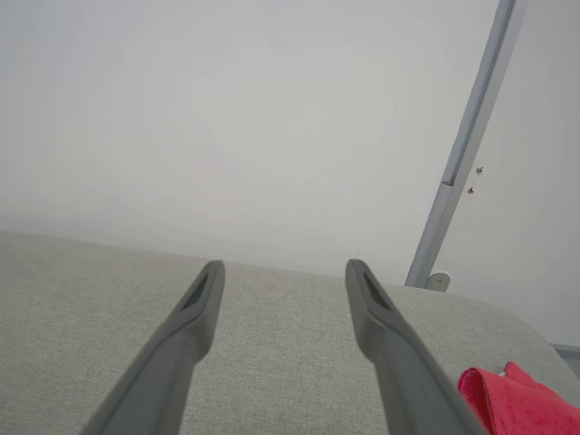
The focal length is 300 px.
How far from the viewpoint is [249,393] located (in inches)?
9.51

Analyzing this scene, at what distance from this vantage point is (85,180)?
0.521 m

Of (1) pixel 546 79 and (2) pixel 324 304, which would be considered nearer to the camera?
(2) pixel 324 304

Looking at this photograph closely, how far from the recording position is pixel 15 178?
1.706ft

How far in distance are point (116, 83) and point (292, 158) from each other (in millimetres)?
296

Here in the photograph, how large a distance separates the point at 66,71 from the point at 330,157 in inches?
16.97

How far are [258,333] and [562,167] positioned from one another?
0.590 m

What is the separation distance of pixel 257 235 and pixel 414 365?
50.0cm

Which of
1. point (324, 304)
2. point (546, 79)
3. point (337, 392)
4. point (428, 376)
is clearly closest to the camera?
point (428, 376)

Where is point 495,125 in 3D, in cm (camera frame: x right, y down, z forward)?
(33.6, -15.0, 49.1)

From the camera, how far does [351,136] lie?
0.469m

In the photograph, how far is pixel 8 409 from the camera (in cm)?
20.3

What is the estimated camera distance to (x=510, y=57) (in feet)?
1.439

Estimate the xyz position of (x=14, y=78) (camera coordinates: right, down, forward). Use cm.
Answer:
(-43.9, -22.1, 43.9)

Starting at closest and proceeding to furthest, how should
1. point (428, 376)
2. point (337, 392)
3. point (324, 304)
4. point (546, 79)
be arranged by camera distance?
point (428, 376) < point (337, 392) < point (324, 304) < point (546, 79)

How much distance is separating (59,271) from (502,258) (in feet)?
2.477

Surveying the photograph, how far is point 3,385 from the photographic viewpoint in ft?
0.717

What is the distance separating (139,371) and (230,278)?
31.0cm

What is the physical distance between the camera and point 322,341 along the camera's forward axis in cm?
29.9

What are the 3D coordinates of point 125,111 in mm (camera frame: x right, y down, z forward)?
(-262, -169, 461)

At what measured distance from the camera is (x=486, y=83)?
0.448 meters

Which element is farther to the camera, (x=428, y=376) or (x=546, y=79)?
(x=546, y=79)
